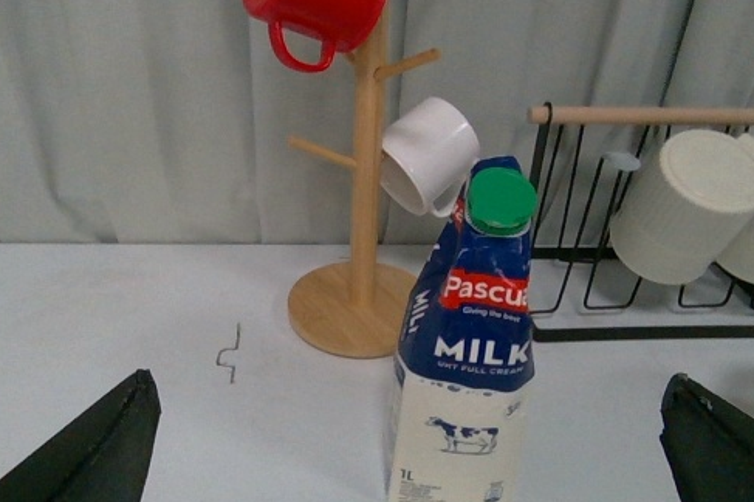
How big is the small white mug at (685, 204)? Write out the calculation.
True size ≈ 12.6 cm
Edge pixels: (630, 269), (746, 135)
Size in the image = √((746 − 630)² + (269 − 135)²) = 177 px
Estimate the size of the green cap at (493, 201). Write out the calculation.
True size ≈ 3.0 cm
Edge pixels: (466, 201), (536, 201)
Size in the image = 536 − 466 = 70 px
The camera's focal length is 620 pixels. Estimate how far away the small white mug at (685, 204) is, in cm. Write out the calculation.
Depth = focal length × true size / size in the image = 620 × 12.6 / 177 = 44.1 cm
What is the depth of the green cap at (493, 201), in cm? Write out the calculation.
Depth = focal length × true size / size in the image = 620 × 3.0 / 70 = 26.6 cm
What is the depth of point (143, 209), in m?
0.59
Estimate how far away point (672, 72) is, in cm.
54.2
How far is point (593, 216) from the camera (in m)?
0.60
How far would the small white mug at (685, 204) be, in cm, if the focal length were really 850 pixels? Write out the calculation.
Depth = focal length × true size / size in the image = 850 × 12.6 / 177 = 60.5 cm
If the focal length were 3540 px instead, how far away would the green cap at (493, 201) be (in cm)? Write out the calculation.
Depth = focal length × true size / size in the image = 3540 × 3.0 / 70 = 151.7 cm
